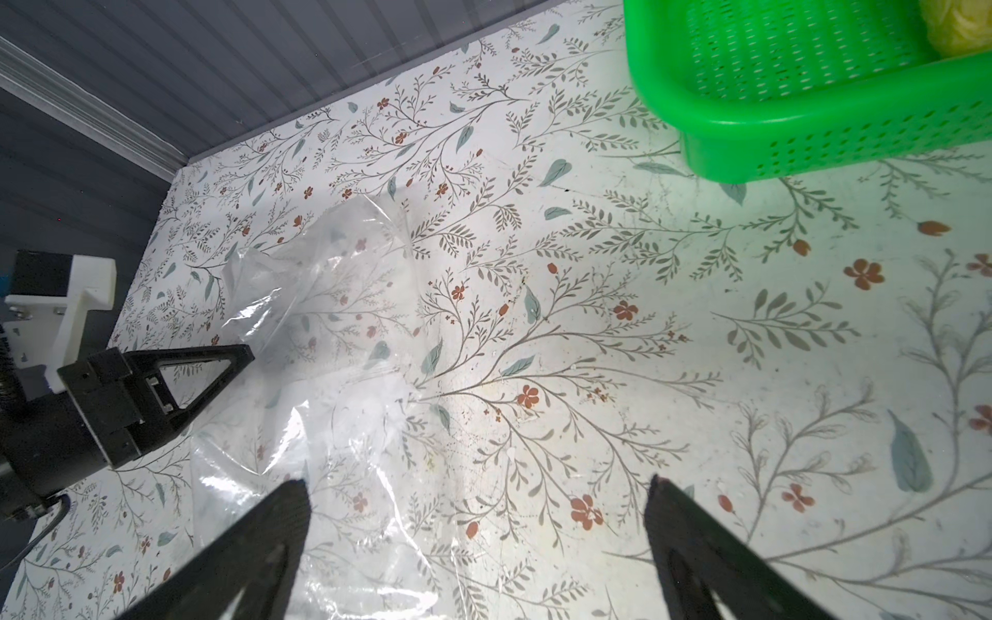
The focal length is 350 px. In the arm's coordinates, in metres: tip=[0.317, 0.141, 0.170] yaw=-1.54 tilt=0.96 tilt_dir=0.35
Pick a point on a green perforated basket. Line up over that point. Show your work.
Green perforated basket: pixel (759, 87)
Going straight down, the gripper lands at: (573, 481)
Offset right in the image ≈ 0.167 m
Offset up in the image ≈ 0.243 m
Image right, in the arm's axes = (cos(yaw), sin(yaw)) = (cos(-1.54), sin(-1.54)) = (0.031, -1.000)
Image up, in the arm's axes = (-sin(yaw), cos(yaw)) = (1.000, 0.031)
Move = offset right × image right + offset up × image up = 0.167 × (0.031, -1.000) + 0.243 × (1.000, 0.031) = (0.248, -0.159) m
New position = tip + move = (0.317, 0.141) + (0.248, -0.159) = (0.565, -0.018) m
Length of the move = √(0.248² + (-0.159)²) = 0.295 m
Lined up already (within 0.02 m)? 0.295 ≥ 0.02, so no
